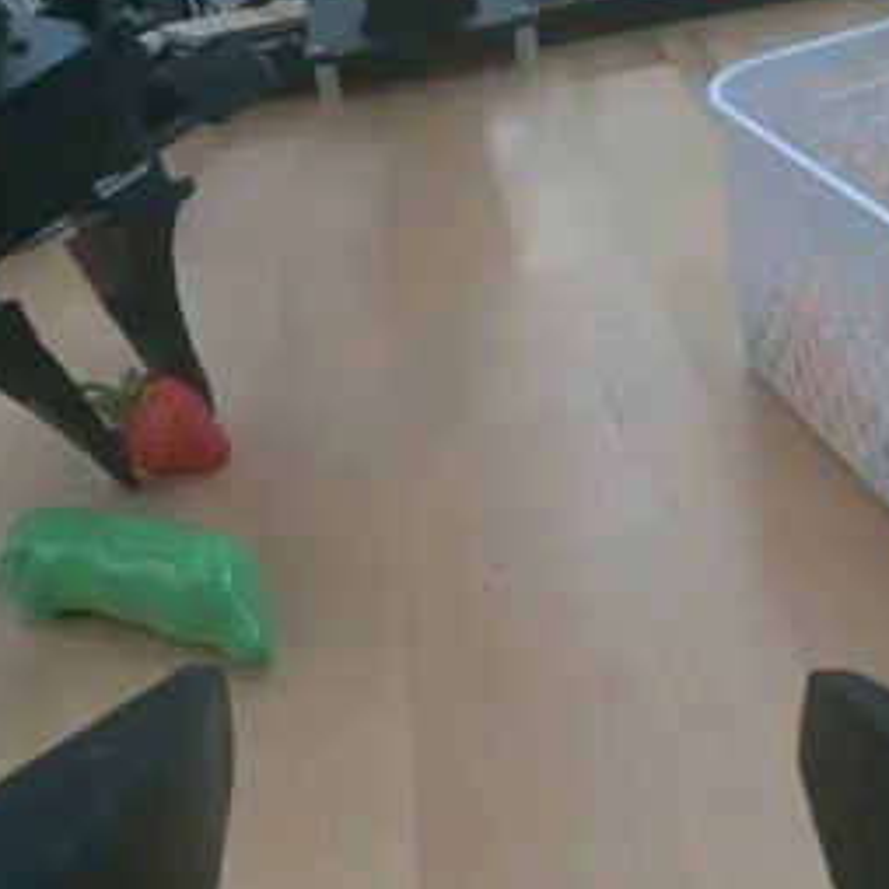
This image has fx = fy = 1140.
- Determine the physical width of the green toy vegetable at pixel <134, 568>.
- Around 3 centimetres.
